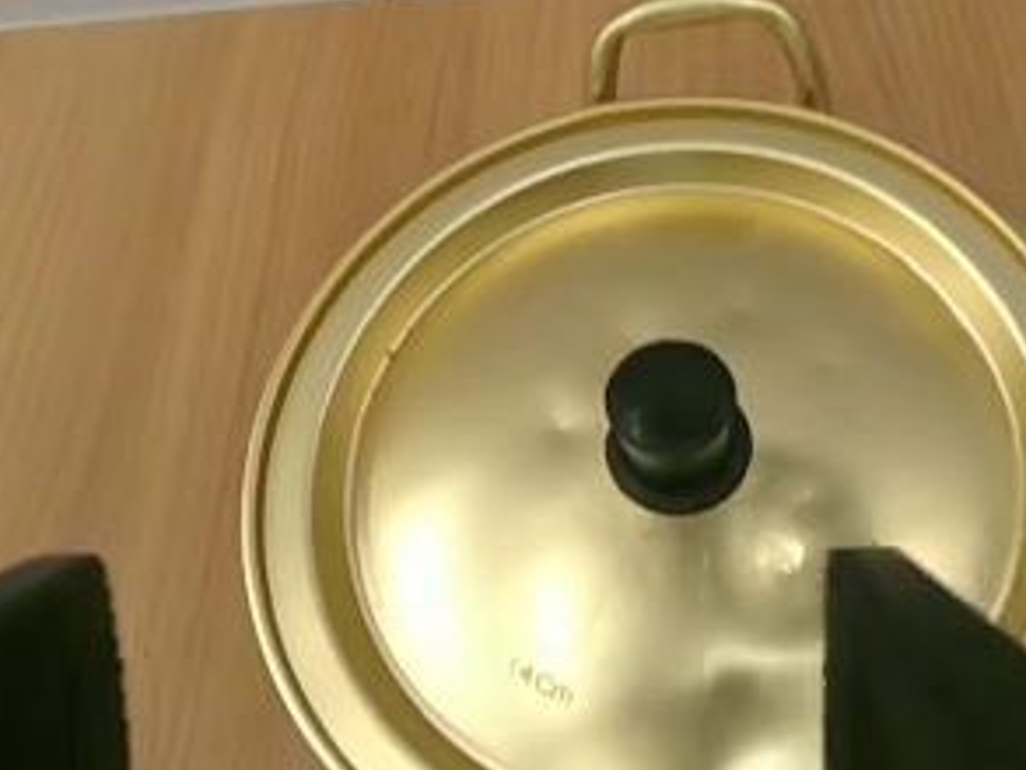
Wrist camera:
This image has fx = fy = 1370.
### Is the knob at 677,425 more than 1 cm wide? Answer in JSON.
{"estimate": true}

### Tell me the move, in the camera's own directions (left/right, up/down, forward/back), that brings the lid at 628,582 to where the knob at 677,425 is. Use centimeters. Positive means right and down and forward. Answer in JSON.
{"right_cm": 0.9, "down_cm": -3.0, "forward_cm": -0.6}

